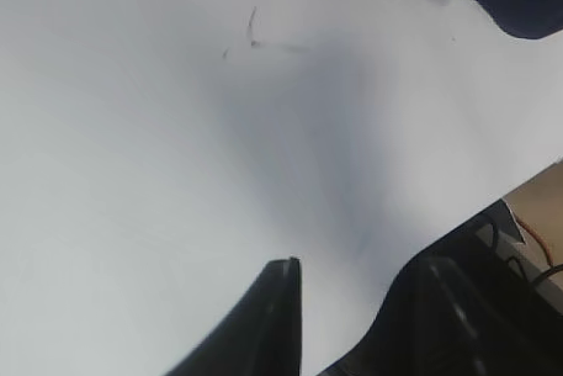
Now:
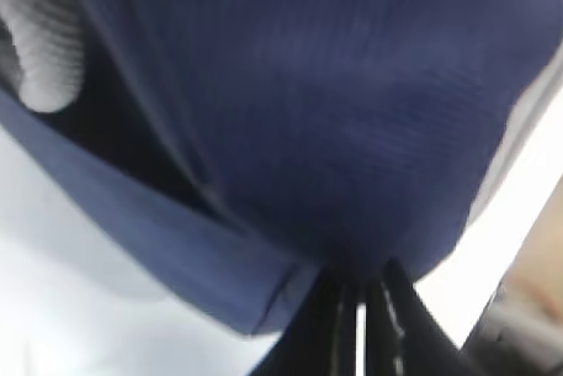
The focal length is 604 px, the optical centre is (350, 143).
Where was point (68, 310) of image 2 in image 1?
out of view
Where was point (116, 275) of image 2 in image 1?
out of view
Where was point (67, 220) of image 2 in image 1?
out of view
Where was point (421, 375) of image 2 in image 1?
on the gripper
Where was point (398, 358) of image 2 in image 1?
on the gripper
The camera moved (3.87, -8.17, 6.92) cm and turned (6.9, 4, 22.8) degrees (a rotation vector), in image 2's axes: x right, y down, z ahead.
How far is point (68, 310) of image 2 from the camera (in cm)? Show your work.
In image 1: out of view, so can't triangulate
Depth by eye ≈ 24.5 cm
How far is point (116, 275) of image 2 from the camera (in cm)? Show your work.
In image 1: out of view, so can't triangulate
Depth by eye ≈ 25.4 cm
